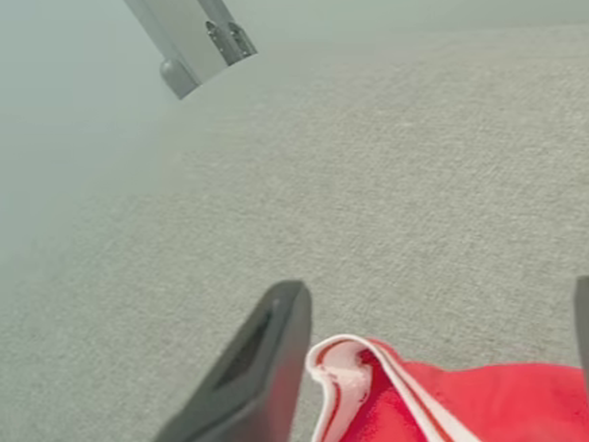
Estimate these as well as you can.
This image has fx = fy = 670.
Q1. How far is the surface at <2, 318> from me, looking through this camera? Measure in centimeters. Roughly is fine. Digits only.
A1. 52

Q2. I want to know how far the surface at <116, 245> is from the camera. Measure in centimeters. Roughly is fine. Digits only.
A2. 50

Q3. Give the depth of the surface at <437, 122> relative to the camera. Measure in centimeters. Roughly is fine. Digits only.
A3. 40

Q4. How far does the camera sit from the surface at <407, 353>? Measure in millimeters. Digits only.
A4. 276

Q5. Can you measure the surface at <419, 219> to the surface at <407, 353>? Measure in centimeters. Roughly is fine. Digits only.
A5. 8

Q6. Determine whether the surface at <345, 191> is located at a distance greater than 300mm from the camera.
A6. Yep.

